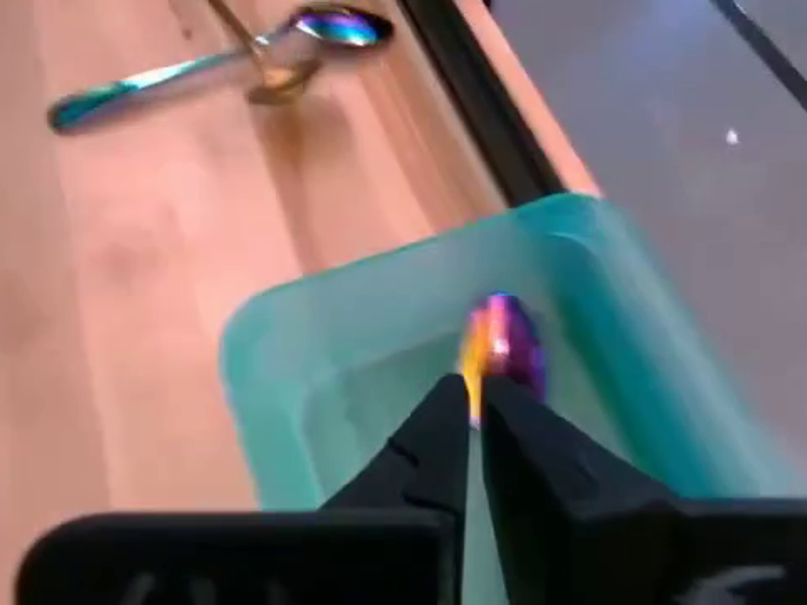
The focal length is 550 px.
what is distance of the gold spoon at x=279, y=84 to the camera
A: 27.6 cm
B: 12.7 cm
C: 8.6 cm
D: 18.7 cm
A

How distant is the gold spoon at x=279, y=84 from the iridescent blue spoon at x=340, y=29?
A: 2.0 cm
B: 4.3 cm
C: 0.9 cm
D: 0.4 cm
B

